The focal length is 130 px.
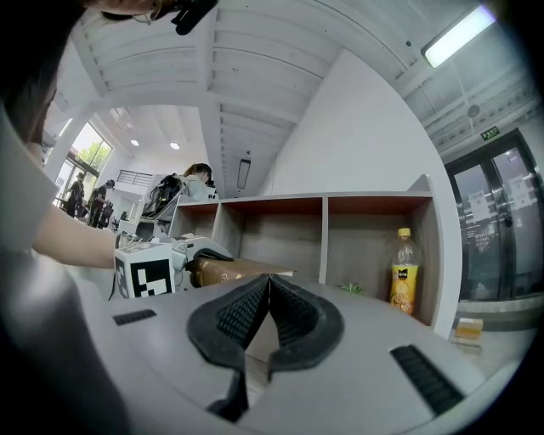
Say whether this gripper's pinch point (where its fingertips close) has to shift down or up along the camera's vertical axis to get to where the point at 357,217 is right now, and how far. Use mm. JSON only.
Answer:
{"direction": "up", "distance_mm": 40}

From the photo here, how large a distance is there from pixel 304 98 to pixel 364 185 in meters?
1.494

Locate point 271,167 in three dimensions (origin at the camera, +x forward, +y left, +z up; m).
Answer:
(2.689, 0.018, 0.974)

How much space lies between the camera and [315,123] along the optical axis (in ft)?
3.404

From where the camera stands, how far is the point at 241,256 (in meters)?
0.461

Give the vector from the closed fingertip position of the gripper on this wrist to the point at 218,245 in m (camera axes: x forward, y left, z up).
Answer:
(0.134, 0.101, -0.013)

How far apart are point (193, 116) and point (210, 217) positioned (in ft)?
11.752

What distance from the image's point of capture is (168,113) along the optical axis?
229.0cm

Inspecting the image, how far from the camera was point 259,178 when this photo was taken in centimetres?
325.6

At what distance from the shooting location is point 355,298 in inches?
2.46

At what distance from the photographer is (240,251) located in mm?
468

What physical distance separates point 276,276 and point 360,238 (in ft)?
1.069

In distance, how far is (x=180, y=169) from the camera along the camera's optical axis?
3.976 m

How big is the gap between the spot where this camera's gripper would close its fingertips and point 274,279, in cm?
1.3

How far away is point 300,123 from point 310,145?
0.642 metres

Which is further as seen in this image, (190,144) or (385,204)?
(190,144)

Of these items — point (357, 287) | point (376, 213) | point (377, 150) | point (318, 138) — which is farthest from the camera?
point (318, 138)

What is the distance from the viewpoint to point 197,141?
11.018 feet

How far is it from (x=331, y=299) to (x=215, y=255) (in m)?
0.225

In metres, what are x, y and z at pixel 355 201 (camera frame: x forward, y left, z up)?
(0.260, -0.189, 0.025)

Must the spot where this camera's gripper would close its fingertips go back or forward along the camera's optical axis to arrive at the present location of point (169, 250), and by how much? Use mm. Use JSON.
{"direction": "forward", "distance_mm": 32}

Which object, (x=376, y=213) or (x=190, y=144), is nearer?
(x=376, y=213)

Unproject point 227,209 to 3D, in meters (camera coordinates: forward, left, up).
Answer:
(0.413, 0.150, 0.011)

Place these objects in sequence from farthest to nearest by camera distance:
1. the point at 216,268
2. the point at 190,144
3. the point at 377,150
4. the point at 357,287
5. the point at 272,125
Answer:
the point at 190,144 → the point at 272,125 → the point at 377,150 → the point at 357,287 → the point at 216,268

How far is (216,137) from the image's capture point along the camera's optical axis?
191.4 cm

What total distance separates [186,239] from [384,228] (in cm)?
47.5
